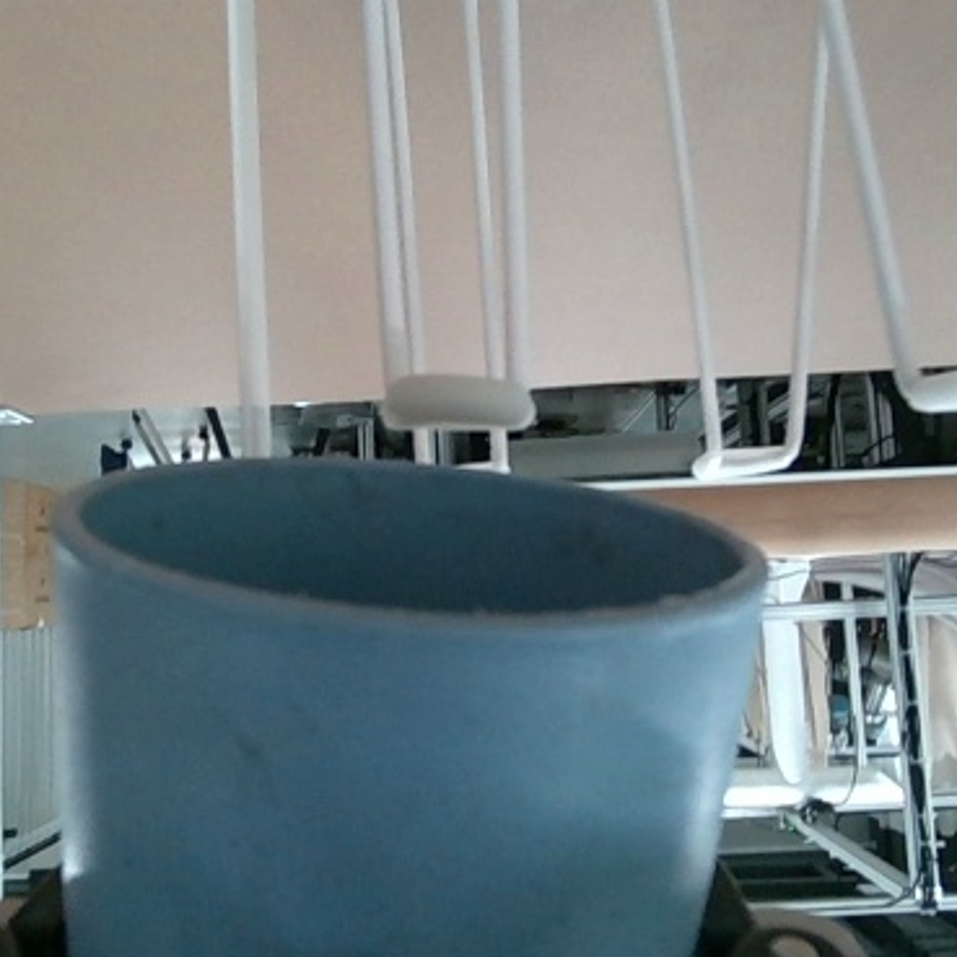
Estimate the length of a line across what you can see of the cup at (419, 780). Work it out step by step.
Real size ≈ 6.2 cm
Opposite edges: (66, 780), (727, 780)
Size in the image = 727 - 66 = 661 px
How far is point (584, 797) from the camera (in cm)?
8.1
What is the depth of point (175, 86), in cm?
35.0
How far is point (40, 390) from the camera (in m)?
0.79
